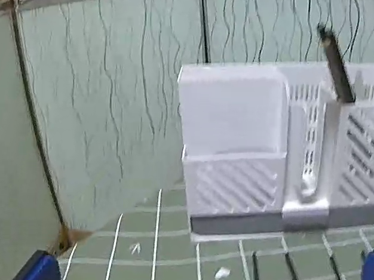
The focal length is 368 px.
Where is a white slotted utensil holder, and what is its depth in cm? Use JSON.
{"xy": [290, 153], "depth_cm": 36.8}
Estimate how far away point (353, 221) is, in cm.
40.6
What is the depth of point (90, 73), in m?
0.773
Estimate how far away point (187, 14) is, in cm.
67.9
